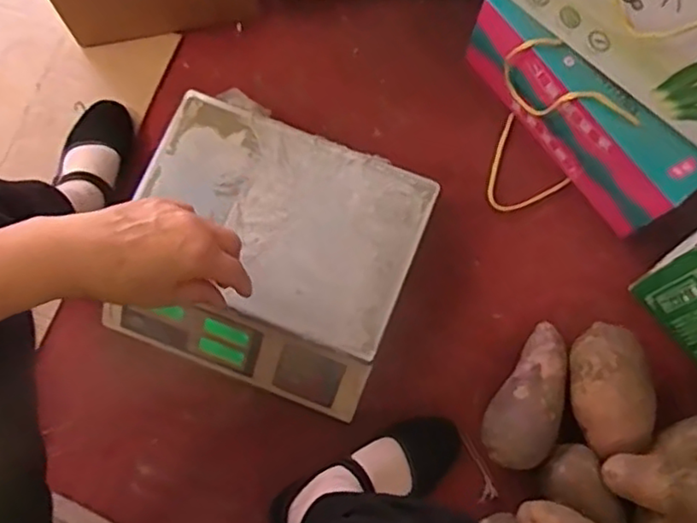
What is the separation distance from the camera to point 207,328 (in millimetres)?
771

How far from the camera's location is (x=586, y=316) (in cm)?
82.2

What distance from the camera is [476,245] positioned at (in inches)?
33.92

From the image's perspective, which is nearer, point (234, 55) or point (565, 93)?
point (565, 93)

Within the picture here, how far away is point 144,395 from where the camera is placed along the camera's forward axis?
31.49 inches

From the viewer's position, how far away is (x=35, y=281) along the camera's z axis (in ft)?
1.254

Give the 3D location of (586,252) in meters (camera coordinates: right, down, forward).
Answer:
(0.316, -0.012, 0.847)

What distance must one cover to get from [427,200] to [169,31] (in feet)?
1.502

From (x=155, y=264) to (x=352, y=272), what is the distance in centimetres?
35.7

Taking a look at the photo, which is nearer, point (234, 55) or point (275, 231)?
point (275, 231)

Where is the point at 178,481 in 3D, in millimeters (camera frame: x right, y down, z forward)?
(-208, 270, 780)

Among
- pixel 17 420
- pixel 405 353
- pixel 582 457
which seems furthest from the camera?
pixel 405 353

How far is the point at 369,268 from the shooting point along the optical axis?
741mm

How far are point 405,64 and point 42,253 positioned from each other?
0.650 meters

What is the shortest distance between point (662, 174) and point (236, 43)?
1.962ft

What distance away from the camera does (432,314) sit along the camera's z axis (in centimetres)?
84.1

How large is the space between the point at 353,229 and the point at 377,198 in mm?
48

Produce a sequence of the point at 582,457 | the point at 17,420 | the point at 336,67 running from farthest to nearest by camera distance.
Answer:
the point at 336,67
the point at 582,457
the point at 17,420

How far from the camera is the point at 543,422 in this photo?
72.5 cm

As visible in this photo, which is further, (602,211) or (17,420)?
(602,211)

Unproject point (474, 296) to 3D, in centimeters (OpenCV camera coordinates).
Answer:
(16.7, 4.7, 84.6)

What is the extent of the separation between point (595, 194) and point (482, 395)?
1.006 ft

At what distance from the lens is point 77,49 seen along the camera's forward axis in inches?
35.27
